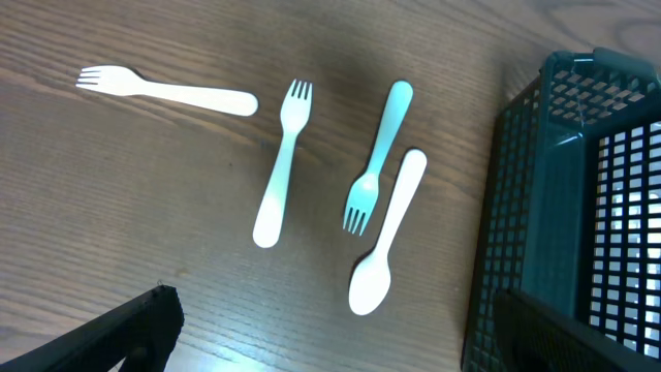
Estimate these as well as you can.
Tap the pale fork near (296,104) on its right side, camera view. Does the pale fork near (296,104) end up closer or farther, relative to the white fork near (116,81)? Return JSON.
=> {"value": "closer"}
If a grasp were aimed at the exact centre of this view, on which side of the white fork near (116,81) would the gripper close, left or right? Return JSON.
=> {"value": "right"}
